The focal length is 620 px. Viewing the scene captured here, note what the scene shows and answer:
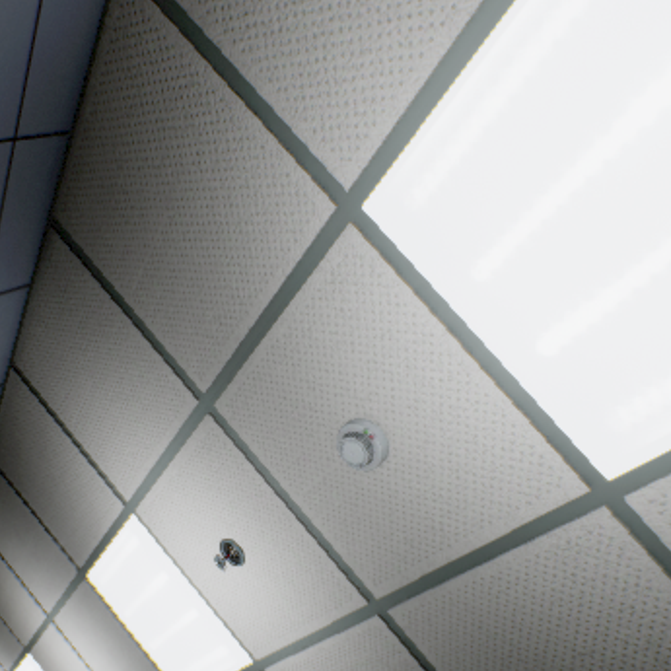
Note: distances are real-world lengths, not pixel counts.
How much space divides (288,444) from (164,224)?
86 centimetres

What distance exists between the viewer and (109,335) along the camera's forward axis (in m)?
2.55

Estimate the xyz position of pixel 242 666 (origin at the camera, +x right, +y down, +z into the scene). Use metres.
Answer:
(-0.47, 1.66, 2.88)

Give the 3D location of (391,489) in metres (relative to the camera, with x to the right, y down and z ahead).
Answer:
(0.18, 0.50, 1.98)

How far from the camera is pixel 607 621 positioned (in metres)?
1.70

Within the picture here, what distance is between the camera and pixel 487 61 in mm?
1464

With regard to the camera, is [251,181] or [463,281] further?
[251,181]

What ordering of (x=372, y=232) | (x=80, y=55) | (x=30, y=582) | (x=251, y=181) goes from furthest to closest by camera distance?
(x=30, y=582) > (x=80, y=55) > (x=251, y=181) > (x=372, y=232)

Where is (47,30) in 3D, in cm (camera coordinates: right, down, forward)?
(-85, -87, 193)

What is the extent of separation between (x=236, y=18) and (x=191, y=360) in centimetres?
110

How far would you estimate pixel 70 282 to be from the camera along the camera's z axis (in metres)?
2.58

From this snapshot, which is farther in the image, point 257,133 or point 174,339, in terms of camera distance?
point 174,339

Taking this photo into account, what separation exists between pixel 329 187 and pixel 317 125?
16 centimetres

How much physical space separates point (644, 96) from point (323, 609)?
77.7 inches

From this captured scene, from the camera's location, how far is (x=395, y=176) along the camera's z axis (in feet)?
5.43

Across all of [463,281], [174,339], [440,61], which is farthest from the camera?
[174,339]

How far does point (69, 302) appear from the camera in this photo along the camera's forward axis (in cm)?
263

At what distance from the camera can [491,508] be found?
1.80m

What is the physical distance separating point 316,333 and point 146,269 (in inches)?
29.5

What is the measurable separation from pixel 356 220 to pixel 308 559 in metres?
1.31

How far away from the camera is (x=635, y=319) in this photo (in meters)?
1.45

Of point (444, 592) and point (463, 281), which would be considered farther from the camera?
point (444, 592)

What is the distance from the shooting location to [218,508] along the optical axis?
99.9 inches
